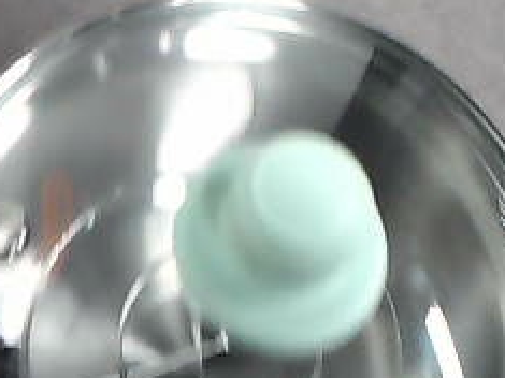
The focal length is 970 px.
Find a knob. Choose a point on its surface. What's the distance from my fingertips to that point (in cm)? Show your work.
Where the fingertips would meet: pixel (337, 368), depth ≈ 12.3 cm
Knob: pixel (276, 241), depth ≈ 19.9 cm
Forward = object depth − fingertip depth = 19.9 − 12.3 = 7.6 cm
Right of the fingertips ≈ -1.2 cm
Down from the fingertips ≈ -0.8 cm
Total distance = √(forward² + right² + down²) = √(7.6² + (-1.2)² + (-0.8)²) = 7.7 cm
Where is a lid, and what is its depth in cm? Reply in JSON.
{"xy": [239, 306], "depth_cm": 20.9}
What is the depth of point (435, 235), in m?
0.279
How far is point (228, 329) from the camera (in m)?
0.211
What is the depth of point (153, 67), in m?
0.268
